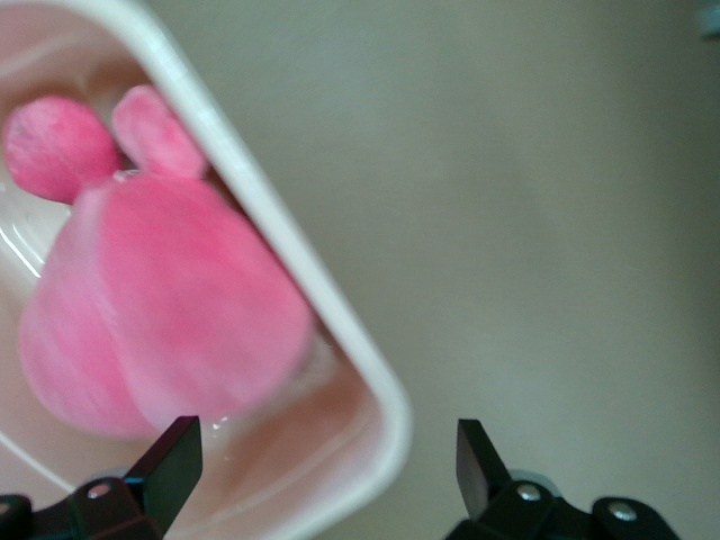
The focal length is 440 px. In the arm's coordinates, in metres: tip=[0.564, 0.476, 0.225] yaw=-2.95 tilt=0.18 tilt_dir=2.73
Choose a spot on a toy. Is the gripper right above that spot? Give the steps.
Toy: at (163, 314)
Where the gripper would land: (316, 326)
Gap right in the picture ≈ -0.082 m
Gap up in the picture ≈ 0.023 m
Picture right, in the arm's axes = (cos(yaw), sin(yaw)) = (cos(-2.95), sin(-2.95)) = (-0.982, -0.190)
Picture up, in the arm's axes = (-sin(yaw), cos(yaw)) = (0.190, -0.982)
Move = gap right × picture right + gap up × picture up = -0.082 × (-0.982, -0.190) + 0.023 × (0.190, -0.982) = (0.085, -0.007) m
New position = tip + move = (0.564, 0.476) + (0.085, -0.007) = (0.649, 0.469) m
Distance to move = √(0.085² + (-0.007)²) = 0.085 m
Lined up (within 0.02 m)? 0.085 ≥ 0.02, so no
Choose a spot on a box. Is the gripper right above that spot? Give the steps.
Box: at (288, 471)
Where the gripper would land: (316, 326)
Gap right in the picture ≈ -0.025 m
Gap up in the picture ≈ -0.129 m
Picture right, in the arm's axes = (cos(yaw), sin(yaw)) = (cos(-2.95), sin(-2.95)) = (-0.982, -0.190)
Picture up, in the arm's axes = (-sin(yaw), cos(yaw)) = (0.190, -0.982)
Move = gap right × picture right + gap up × picture up = -0.025 × (-0.982, -0.190) + (-0.129) × (0.190, -0.982) = (0.000, 0.131) m
New position = tip + move = (0.564, 0.476) + (0.000, 0.131) = (0.564, 0.607) m
Distance to move = √(0.000² + 0.131²) = 0.131 m
Lined up (within 0.02 m)? 0.131 ≥ 0.02, so no
